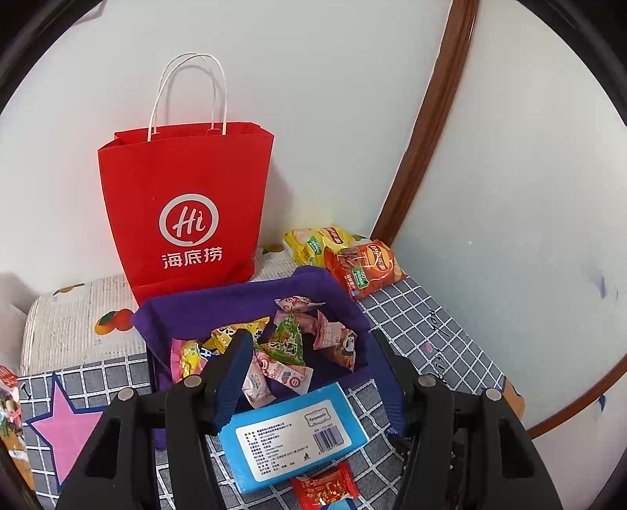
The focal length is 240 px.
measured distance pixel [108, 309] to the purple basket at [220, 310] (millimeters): 219
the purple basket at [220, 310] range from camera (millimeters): 372
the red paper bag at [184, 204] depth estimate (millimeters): 272
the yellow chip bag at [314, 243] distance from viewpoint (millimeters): 502
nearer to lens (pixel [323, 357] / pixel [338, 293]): pixel [323, 357]
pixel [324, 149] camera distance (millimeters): 462
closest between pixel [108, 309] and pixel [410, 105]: pixel [108, 309]
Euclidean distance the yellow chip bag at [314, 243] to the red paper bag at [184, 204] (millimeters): 288
